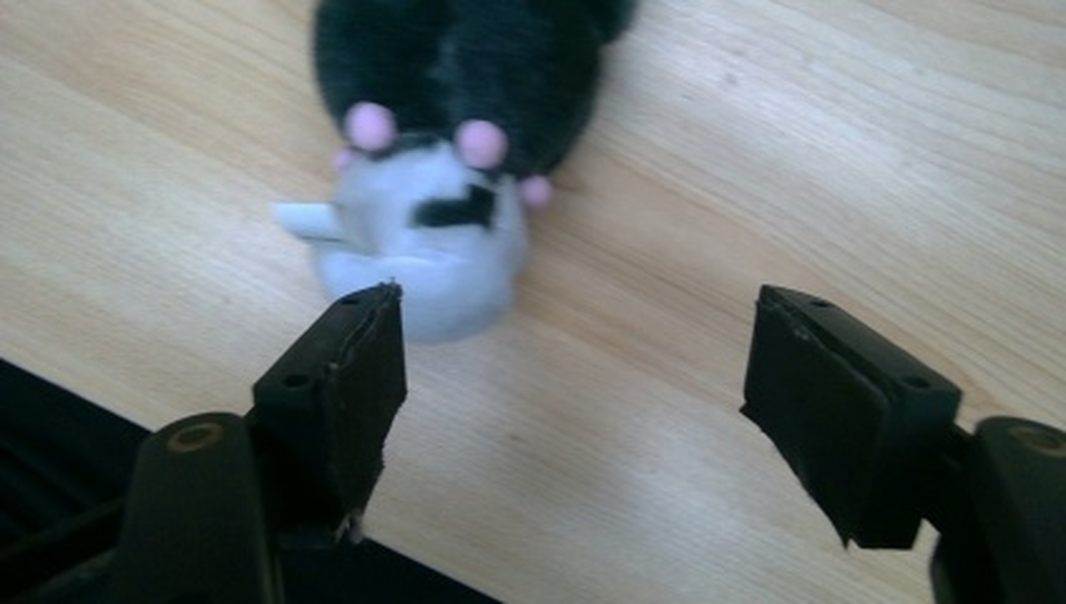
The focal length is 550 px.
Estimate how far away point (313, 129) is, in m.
0.168
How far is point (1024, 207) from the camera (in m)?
0.162
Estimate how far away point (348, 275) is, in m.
0.109
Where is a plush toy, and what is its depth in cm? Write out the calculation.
Location: (456, 79)
Opposite edges: (320, 87), (548, 181)
Apparent size = √((548 − 320)² + (181 − 87)²) = 247 px
Physical size ≈ 5.9 cm
Distance from the camera = focal length × physical size / apparent size = 550 × 5.9 / 247 = 13.1 cm
